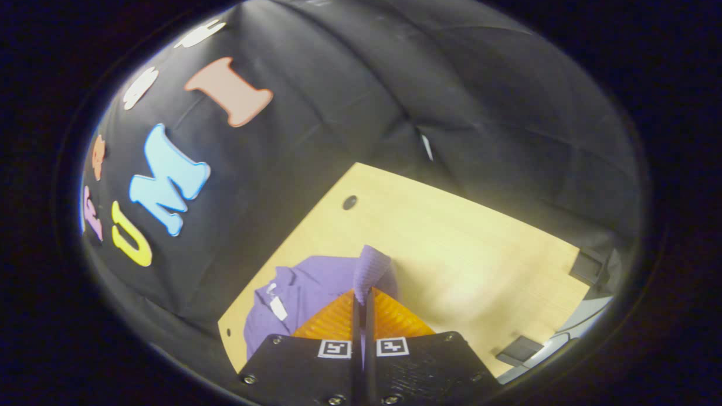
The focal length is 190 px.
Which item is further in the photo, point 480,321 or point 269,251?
point 269,251

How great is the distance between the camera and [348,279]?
374 millimetres

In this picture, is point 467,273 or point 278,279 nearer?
point 467,273

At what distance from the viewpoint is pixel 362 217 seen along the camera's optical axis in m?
0.501

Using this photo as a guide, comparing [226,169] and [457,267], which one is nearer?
[457,267]

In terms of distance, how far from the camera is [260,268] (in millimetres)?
644

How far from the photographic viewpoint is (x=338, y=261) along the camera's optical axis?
1.410 feet

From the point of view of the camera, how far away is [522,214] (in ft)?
2.121

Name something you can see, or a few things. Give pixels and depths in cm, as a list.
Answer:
- table [466, 251]: 29.1 cm
- purple garment [304, 297]: 40.5 cm

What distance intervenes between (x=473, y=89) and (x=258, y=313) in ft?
3.235

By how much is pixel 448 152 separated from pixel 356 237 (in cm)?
52.6

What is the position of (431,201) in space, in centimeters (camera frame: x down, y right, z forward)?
(-0.4, 16.0, 40.6)

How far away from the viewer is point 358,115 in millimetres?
569

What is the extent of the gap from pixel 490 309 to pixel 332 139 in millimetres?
664

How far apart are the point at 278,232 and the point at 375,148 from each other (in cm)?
49.5

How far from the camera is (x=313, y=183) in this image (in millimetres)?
641

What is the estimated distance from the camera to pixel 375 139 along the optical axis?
636 mm

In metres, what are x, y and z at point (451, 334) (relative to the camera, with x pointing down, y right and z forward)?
(0.067, 0.041, 0.058)
